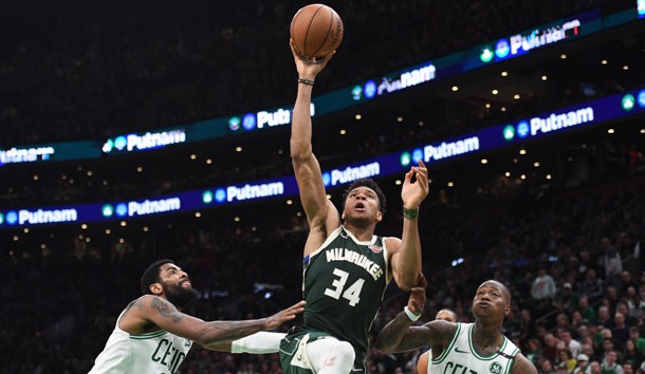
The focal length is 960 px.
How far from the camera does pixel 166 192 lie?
37.1m

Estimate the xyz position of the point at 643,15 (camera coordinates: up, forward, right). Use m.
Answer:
(4.28, 23.84, 8.00)

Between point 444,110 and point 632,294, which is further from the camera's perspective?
point 444,110

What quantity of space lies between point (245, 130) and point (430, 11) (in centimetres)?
801

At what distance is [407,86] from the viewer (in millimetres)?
30094

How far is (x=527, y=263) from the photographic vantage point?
69.5 feet

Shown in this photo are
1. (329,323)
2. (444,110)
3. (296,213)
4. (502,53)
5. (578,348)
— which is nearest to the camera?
(329,323)

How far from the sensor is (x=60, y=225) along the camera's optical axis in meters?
38.4

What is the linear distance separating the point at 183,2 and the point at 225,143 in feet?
39.1

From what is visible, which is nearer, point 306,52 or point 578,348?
point 306,52

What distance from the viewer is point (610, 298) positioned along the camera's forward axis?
15.9 metres

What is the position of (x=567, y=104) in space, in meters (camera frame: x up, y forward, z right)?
(2.19, 25.19, 6.45)

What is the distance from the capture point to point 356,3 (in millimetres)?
38500

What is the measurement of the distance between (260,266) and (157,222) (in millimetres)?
8308

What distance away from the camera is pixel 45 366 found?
30.0m

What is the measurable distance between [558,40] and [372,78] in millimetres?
7503

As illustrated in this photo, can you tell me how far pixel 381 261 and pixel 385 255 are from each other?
6 cm

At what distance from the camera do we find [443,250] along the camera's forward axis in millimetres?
27547

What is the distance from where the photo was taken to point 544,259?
20375 millimetres

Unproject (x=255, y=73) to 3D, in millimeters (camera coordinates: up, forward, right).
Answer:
(4602, 38719, -2718)

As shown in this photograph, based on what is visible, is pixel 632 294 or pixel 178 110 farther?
pixel 178 110

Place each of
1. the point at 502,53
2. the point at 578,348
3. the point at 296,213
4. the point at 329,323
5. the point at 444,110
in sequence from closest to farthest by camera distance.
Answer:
the point at 329,323, the point at 578,348, the point at 502,53, the point at 444,110, the point at 296,213

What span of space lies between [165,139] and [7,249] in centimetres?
1066
